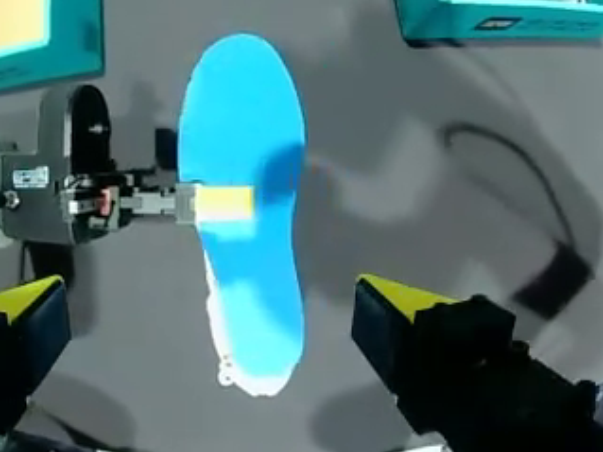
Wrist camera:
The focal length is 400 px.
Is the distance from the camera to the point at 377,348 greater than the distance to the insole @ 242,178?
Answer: no
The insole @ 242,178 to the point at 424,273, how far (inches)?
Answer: 13.3
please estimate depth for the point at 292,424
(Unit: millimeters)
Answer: 551
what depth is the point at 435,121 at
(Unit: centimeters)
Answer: 48.2
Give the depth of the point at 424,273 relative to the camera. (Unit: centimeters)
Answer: 51.7
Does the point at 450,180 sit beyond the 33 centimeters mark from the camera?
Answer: yes
